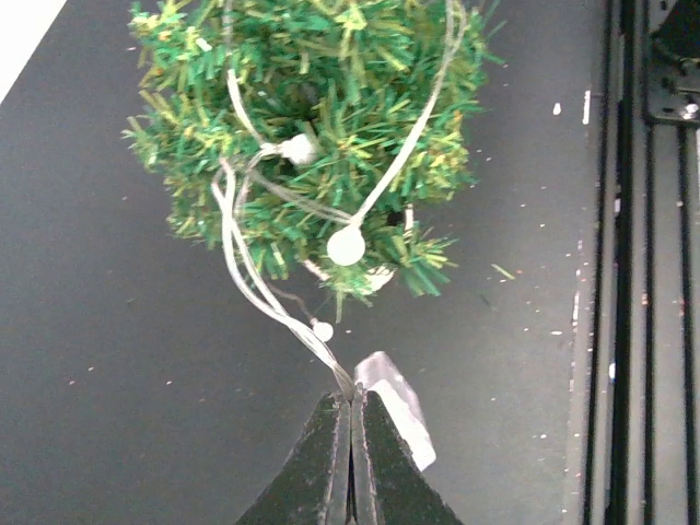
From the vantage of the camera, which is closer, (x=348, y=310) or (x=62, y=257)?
(x=348, y=310)

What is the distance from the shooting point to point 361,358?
378mm

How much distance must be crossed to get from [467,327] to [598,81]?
0.313 m

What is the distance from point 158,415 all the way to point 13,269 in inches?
9.41

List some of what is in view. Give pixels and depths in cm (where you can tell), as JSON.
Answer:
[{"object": "round white bulb", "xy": [347, 246], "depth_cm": 19.1}, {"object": "thin silvery wire light string", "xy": [287, 318]}]

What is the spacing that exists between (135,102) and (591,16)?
0.549 m

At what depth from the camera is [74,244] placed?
45.5 cm

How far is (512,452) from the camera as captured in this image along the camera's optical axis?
0.338 meters

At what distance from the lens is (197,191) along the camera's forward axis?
0.214 m

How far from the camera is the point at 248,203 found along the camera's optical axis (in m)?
0.219

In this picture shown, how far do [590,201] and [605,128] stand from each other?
91 mm

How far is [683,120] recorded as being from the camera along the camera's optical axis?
0.418 m

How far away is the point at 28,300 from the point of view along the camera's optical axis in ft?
1.433

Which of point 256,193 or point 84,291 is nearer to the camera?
point 256,193

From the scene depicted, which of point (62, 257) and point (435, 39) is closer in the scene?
point (435, 39)

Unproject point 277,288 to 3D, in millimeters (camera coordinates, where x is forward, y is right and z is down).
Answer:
(412, -71, 22)

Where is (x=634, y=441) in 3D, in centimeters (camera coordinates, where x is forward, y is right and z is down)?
(33.1, 22.1, 13.7)

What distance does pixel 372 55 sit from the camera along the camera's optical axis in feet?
0.544
